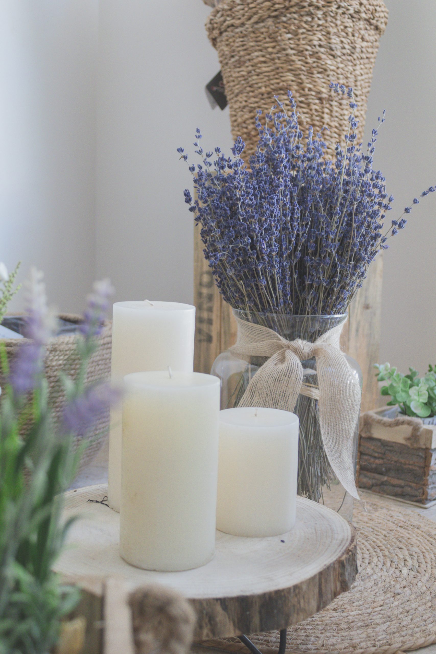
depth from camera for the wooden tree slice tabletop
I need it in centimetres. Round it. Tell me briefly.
72 cm, roughly.
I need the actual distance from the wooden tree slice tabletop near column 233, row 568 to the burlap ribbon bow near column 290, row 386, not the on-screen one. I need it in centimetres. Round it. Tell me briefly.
They're about 24 cm apart.
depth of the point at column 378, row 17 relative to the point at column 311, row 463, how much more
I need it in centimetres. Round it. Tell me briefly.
46 cm.
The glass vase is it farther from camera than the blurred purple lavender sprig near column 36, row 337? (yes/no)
Yes
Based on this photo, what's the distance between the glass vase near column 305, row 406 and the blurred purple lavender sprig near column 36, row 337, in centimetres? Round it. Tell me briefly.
The distance is about 49 cm.
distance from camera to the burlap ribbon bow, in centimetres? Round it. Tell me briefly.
92 cm from the camera.
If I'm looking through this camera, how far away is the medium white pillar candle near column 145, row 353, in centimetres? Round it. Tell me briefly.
Around 79 cm.
